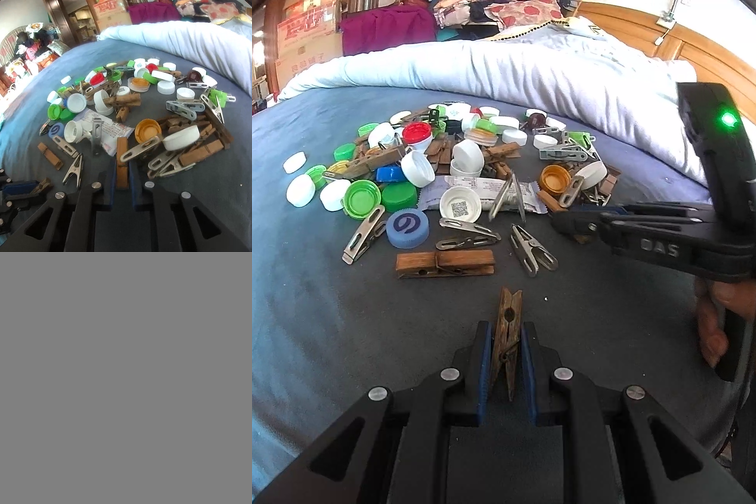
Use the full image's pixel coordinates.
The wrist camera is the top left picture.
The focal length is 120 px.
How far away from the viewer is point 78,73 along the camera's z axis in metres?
0.35

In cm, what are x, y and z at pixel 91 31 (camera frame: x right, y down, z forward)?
(-120.6, -352.3, 322.5)

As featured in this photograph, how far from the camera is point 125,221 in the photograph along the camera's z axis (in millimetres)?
84

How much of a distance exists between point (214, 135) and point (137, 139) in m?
0.10

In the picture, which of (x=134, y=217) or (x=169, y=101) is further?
(x=169, y=101)

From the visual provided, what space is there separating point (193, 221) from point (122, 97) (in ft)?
0.53

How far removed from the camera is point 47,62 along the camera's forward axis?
127.4 centimetres

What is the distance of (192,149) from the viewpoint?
0.361ft

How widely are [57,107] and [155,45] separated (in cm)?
38.4

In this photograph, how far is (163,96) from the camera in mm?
189

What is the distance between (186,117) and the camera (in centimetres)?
13.5

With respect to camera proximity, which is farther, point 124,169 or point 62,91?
point 62,91

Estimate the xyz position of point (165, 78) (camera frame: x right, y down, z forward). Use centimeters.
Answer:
(7.2, -8.7, 19.7)

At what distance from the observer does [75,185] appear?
115 mm

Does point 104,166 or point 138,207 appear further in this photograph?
point 104,166

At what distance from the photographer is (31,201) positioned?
8.5 cm

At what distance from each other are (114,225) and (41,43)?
7.373 ft
